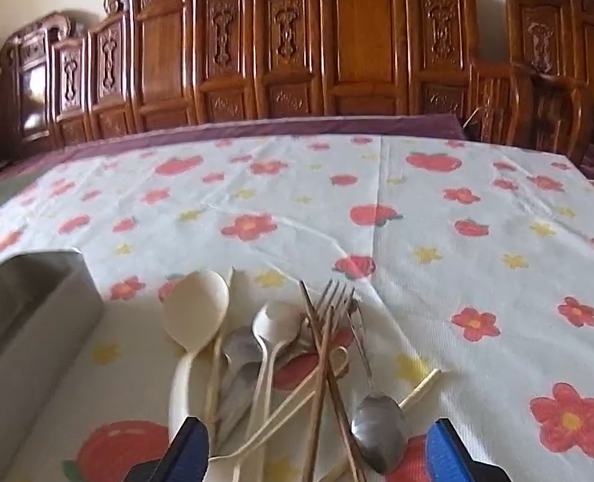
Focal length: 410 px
distance from camera to the point at (398, 121) (centimeters): 112.8
the point at (95, 88) depth (from camera) (centimeters): 142.7
depth of the point at (548, 64) (centimeters): 103.6
deeper object, the point at (83, 142) vs the point at (554, 48): point at (83, 142)
the point at (432, 248) camera distance (centimeters): 35.3
the point at (513, 264) z-depth (centimeters): 32.3
